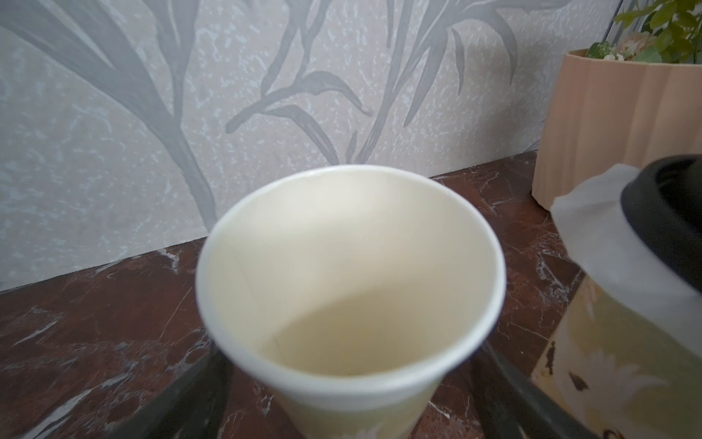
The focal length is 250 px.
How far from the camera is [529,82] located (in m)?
0.497

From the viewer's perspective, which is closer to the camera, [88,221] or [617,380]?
[617,380]

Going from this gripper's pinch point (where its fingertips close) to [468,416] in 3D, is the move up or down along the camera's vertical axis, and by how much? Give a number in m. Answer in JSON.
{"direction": "down", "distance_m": 0.086}

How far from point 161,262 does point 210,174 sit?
0.403 feet

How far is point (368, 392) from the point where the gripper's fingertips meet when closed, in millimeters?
54

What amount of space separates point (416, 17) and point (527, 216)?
31.4 cm

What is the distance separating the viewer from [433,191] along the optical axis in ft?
0.321

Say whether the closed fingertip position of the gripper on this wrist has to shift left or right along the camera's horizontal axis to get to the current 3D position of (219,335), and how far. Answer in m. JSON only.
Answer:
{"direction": "left", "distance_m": 0.028}

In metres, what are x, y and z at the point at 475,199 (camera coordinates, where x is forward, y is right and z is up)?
(0.402, 0.207, 0.029)

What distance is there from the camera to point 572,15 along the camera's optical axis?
1.507ft

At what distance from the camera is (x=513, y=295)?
259mm

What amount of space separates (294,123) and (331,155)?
7.4 centimetres

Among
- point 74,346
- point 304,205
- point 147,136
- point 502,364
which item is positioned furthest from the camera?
point 147,136

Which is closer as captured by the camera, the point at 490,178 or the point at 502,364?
the point at 502,364

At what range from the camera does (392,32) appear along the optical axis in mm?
350

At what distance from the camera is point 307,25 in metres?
0.306

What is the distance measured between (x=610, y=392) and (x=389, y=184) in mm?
106

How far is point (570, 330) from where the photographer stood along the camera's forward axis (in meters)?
0.105

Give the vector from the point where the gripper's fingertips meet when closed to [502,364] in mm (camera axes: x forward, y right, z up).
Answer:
(-17, 49, 7)

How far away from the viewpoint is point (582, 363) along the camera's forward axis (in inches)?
3.81

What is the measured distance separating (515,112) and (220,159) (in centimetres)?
57.3

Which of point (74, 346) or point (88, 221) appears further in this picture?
point (88, 221)

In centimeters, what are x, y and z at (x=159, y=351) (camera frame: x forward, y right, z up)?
(22.6, -17.5, -11.5)

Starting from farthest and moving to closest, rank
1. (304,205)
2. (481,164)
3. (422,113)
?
(481,164), (422,113), (304,205)

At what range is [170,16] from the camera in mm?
254

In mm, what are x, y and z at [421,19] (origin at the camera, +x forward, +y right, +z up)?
(357, 105, 270)

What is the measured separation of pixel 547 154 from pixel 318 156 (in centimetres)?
33.1
